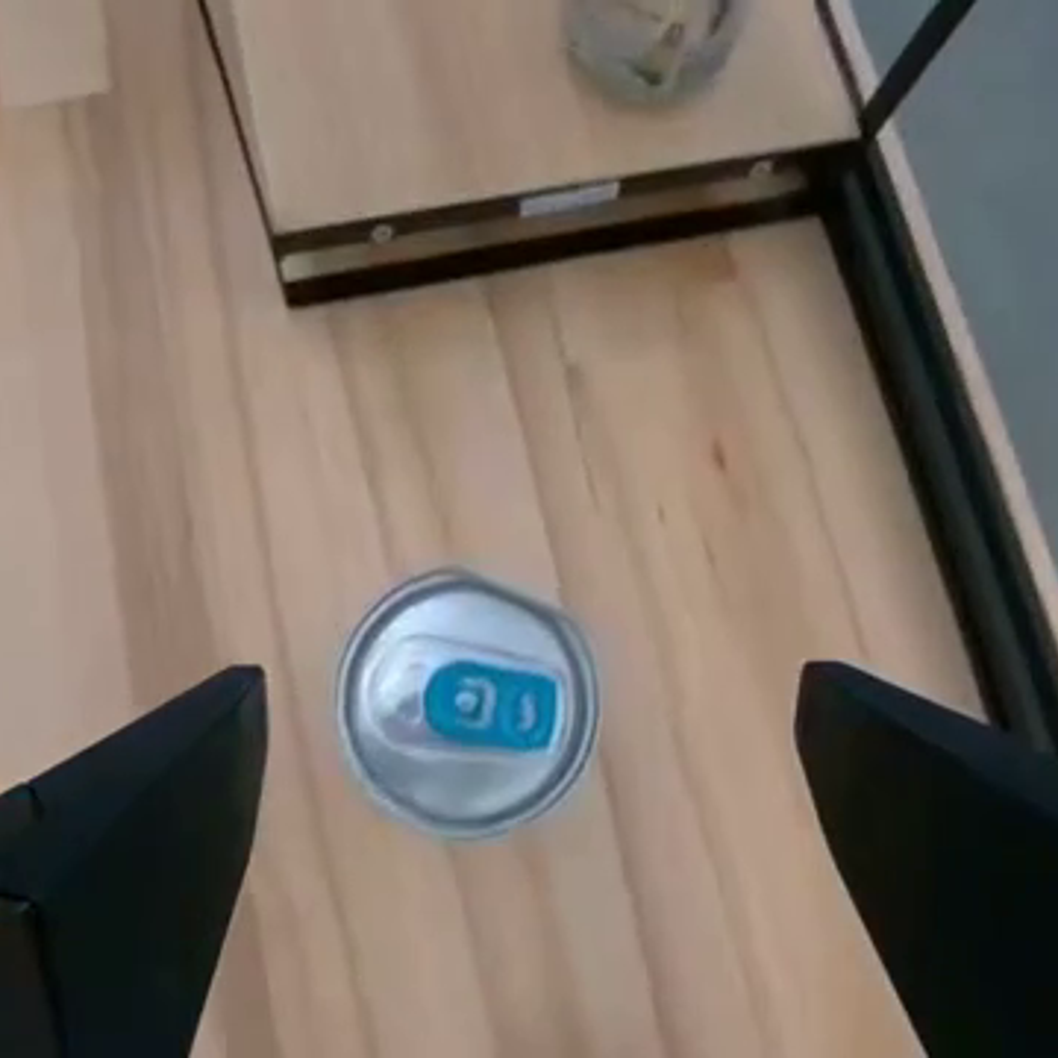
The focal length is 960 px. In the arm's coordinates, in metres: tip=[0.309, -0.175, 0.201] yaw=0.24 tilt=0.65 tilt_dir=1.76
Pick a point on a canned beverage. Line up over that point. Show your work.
Canned beverage: pixel (465, 674)
Spot straight below the gripper: (494, 744)
Error right in the picture ~ -0.005 m
Error up in the picture ~ 0.014 m
Picture right, in the arm's axes = (cos(yaw), sin(yaw)) = (cos(0.24), sin(0.24)) = (0.971, 0.238)
Picture up, in the arm's axes = (-sin(yaw), cos(yaw)) = (-0.238, 0.971)
Move = error right * picture right + error up * picture up = -0.005 * (0.971, 0.238) + 0.014 * (-0.238, 0.971) = (-0.008, 0.012) m
Goal = tip + move = (0.309, -0.175) + (-0.008, 0.012) = (0.301, -0.163) m
Distance to move = sqrt((-0.008)**2 + 0.012**2) = 0.014 m
Already lined up (within 0.02 m)? 0.014 < 0.02, so yes
